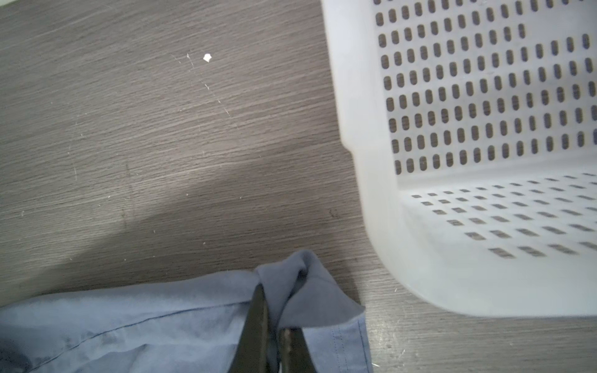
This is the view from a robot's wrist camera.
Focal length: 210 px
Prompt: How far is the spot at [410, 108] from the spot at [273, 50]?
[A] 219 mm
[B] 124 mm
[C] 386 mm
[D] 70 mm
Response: B

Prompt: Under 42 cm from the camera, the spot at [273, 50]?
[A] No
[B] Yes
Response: B

